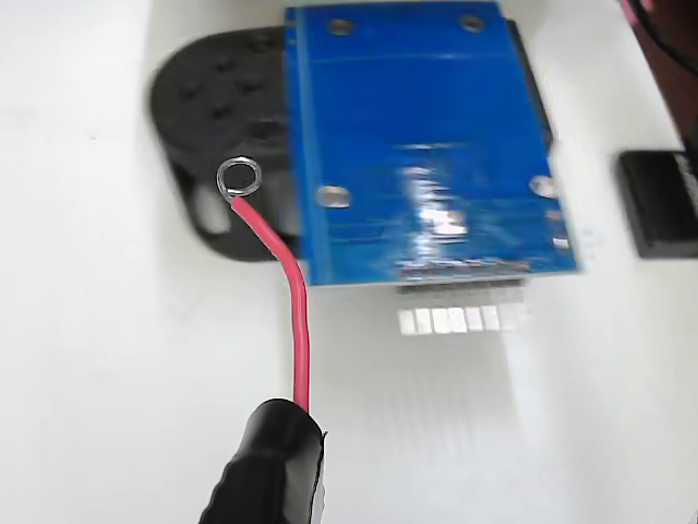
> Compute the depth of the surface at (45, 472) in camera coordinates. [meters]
Roughly 0.263 m.
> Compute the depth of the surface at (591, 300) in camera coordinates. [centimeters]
Roughly 29.7 cm.
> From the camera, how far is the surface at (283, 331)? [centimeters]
Roughly 29.2 cm.
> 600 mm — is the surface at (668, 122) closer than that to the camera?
Yes.
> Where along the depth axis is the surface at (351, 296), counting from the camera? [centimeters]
Roughly 29.9 cm.
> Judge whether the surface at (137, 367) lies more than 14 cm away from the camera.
Yes.
